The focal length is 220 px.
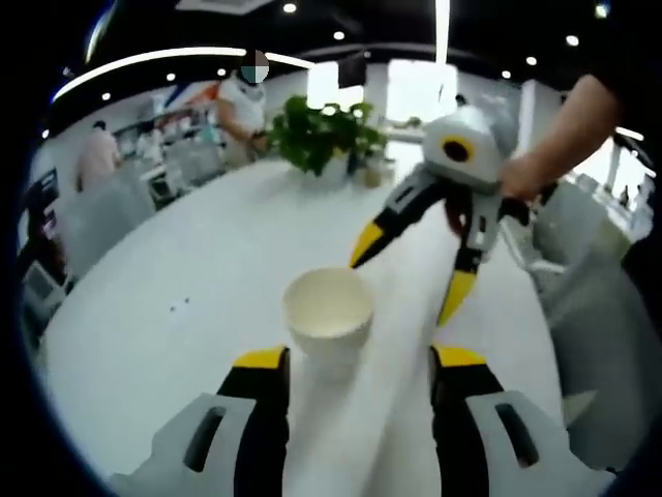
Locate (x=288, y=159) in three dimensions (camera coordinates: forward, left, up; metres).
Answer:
(0.624, 0.204, 0.296)

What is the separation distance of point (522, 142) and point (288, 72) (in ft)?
18.84

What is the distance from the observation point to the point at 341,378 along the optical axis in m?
0.22

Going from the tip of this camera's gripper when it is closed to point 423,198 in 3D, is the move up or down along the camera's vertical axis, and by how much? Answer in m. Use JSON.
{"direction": "up", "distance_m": 0.105}

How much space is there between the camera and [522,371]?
19.6 cm

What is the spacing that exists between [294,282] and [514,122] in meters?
0.23

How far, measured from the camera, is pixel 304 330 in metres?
0.14

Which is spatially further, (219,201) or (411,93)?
(411,93)

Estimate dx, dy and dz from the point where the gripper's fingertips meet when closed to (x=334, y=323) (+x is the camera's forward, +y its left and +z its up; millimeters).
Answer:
(23, 10, 3)

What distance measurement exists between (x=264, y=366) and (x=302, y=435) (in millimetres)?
150

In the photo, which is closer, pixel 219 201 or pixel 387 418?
pixel 387 418

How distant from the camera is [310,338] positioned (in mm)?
139

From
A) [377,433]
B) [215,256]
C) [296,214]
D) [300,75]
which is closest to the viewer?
[377,433]

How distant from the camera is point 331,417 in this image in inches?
7.01

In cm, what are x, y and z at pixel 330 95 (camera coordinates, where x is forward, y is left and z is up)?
(423.4, 54.4, 377.4)

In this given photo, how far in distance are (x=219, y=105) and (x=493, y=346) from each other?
145.8 centimetres

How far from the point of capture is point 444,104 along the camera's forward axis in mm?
3739

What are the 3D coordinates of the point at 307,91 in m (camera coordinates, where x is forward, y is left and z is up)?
(4.249, 1.122, 4.001)

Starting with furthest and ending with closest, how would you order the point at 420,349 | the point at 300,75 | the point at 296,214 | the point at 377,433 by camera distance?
the point at 300,75, the point at 296,214, the point at 420,349, the point at 377,433

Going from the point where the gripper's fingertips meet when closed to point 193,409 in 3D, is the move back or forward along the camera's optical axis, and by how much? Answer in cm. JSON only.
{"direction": "back", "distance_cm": 8.1}

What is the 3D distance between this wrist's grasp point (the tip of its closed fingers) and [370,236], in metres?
0.11

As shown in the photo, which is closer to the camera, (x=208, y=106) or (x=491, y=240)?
(x=491, y=240)

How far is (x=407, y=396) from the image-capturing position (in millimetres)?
197

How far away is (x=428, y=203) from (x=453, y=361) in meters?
0.16

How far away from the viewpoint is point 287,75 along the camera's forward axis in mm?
4045

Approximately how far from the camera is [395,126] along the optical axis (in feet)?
11.37

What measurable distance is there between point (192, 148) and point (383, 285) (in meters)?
2.44
